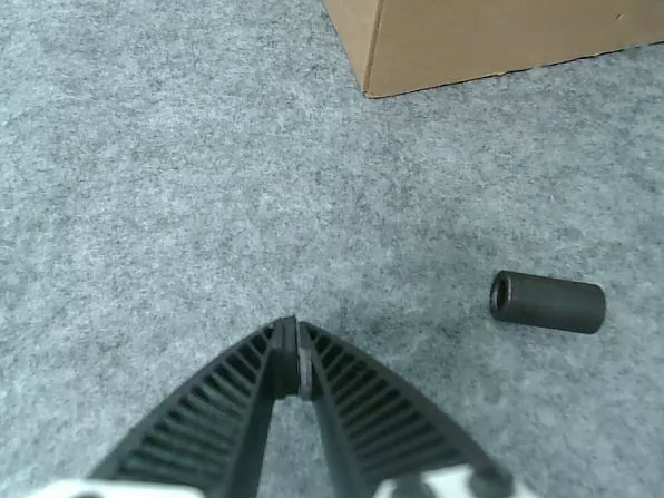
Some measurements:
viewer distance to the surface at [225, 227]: 8 inches.
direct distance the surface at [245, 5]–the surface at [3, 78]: 4 inches.
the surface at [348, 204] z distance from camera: 8 inches.
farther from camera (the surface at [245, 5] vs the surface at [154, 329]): The surface at [245, 5].
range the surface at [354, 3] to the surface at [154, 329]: 6 inches.
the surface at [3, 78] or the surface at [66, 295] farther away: The surface at [3, 78].
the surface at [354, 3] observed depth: 8 inches.
